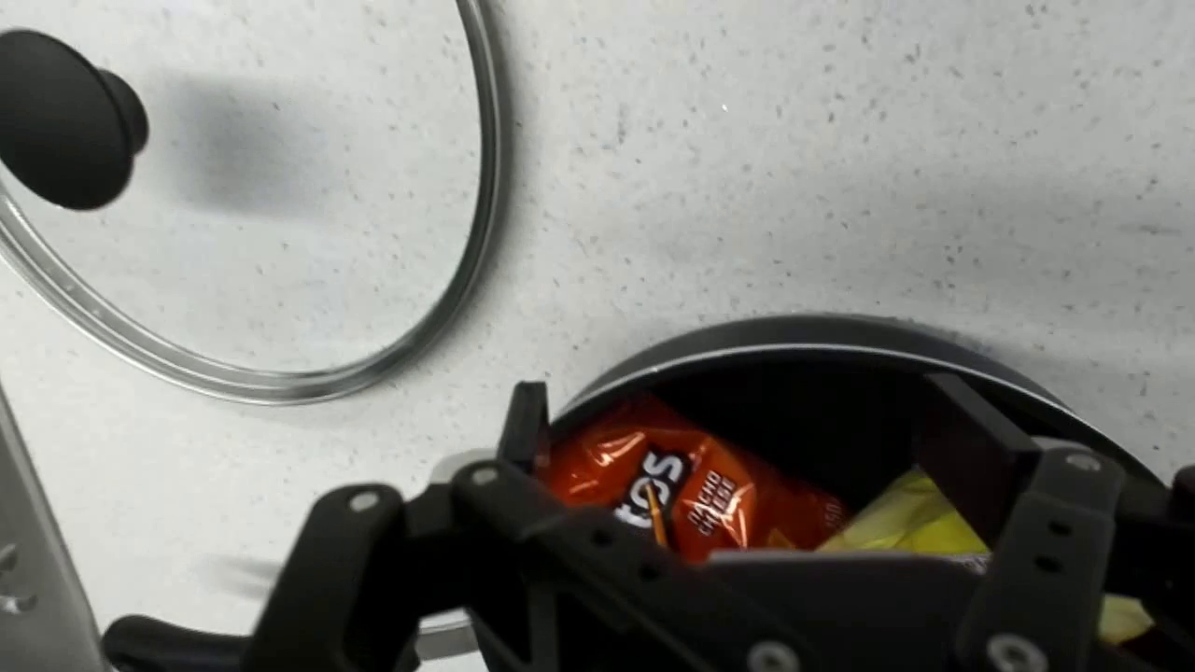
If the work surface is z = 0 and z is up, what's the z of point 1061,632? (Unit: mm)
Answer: 197
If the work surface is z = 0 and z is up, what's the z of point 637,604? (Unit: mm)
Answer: 200
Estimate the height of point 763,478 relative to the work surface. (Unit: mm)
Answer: 29
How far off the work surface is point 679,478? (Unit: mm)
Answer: 37
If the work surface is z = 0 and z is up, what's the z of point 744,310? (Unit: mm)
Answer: 0
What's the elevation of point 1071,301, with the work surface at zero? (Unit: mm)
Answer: 0
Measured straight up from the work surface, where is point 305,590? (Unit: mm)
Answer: 202
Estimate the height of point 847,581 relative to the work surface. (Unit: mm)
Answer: 186
